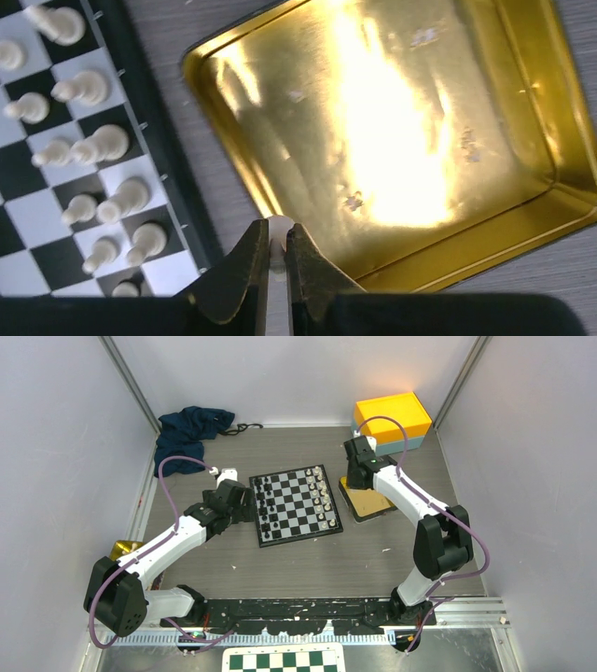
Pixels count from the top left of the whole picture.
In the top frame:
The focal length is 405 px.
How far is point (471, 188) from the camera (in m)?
0.252
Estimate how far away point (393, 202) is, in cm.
25.5
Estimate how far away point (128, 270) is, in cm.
25.4
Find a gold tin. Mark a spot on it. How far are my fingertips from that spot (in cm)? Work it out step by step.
Where the fingertips would meet: at (276, 230), depth ≈ 14.9 cm
Gold tin: at (491, 223), depth ≈ 25.3 cm
Ahead = object depth - fingertip depth = 25.3 - 14.9 = 10.4 cm
Right of the fingertips ≈ 13.3 cm
Down from the fingertips ≈ 0.9 cm
Straight-line distance = √(ahead² + right² + down²) = √(10.4² + 13.3² + 0.9²) = 16.9 cm
